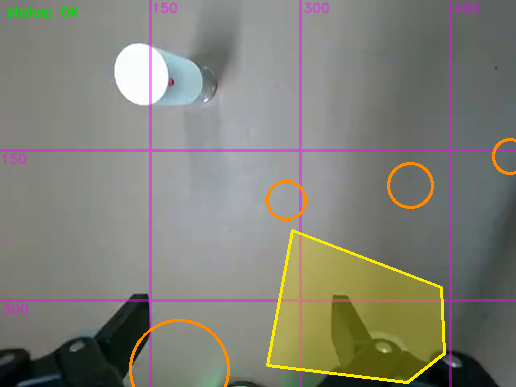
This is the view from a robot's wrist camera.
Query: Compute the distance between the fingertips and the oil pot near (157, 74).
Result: 26 centimeters.
